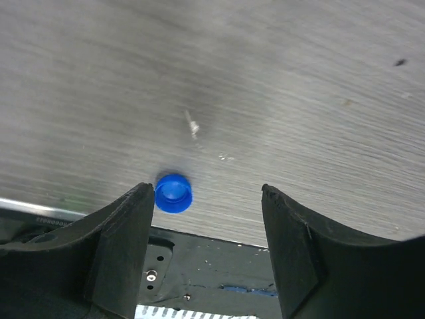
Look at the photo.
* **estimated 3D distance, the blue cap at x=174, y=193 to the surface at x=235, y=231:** 7 cm
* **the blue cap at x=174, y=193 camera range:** 21 cm
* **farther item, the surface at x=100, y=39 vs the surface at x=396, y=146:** the surface at x=396, y=146
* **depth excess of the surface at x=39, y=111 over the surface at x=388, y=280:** 13 cm
